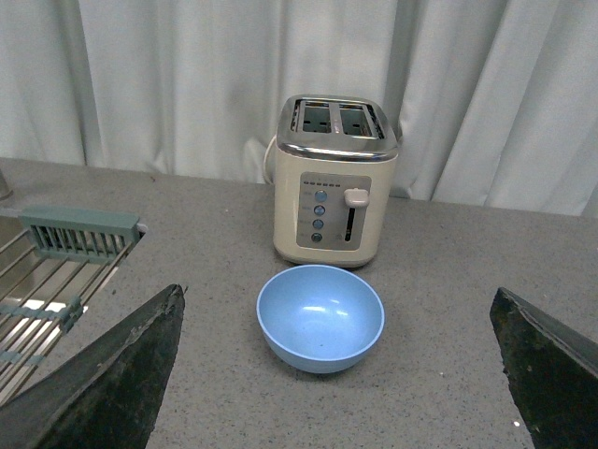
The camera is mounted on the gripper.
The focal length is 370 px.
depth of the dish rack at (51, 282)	569 millimeters.
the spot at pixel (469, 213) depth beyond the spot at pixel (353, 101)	100 millimeters.
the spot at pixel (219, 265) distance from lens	527 millimeters.
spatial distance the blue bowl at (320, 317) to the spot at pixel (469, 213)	403 millimeters.
